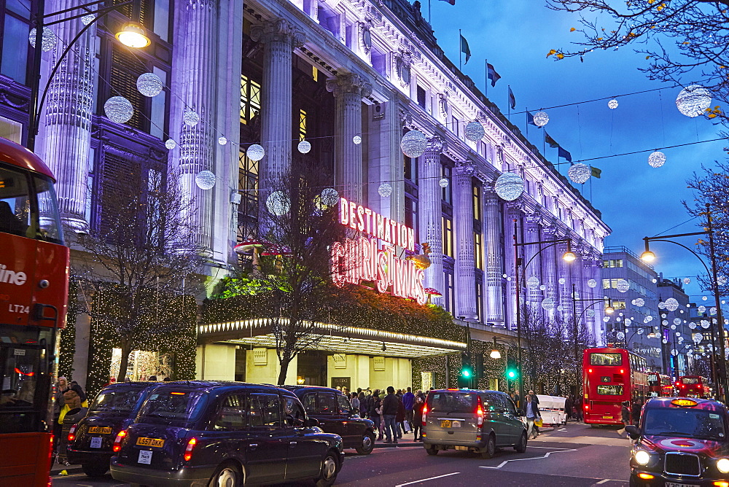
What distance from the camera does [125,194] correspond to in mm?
22109

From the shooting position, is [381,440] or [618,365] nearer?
[381,440]

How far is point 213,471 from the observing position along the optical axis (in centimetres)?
1044

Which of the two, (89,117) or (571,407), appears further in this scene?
(571,407)

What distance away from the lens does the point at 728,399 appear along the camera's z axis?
127 feet

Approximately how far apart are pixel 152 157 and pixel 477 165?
36.3 metres

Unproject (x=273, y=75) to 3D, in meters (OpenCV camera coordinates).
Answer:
(-4.54, -8.35, 35.12)

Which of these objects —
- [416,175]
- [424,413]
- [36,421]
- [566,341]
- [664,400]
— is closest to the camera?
[36,421]

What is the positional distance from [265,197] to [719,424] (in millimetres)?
20070

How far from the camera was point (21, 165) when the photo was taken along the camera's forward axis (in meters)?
9.23

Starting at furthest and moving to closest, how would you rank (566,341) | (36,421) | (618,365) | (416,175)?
(566,341), (416,175), (618,365), (36,421)

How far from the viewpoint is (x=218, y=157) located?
30.1 meters

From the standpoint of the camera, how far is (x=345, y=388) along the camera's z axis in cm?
3878

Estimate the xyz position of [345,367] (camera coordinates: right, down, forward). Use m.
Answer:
(-1.06, 7.09, 40.34)

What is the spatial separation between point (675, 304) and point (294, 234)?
30364 mm

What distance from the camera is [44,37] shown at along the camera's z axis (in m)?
21.0

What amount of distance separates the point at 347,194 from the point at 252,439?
97.0 feet

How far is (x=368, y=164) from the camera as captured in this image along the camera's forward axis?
46250mm

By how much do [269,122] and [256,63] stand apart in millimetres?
7526

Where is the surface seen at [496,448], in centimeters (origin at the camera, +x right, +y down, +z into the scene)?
(368, 574, 1977)

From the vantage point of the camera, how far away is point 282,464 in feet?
39.1

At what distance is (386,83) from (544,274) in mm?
39667

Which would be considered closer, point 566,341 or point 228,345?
point 228,345
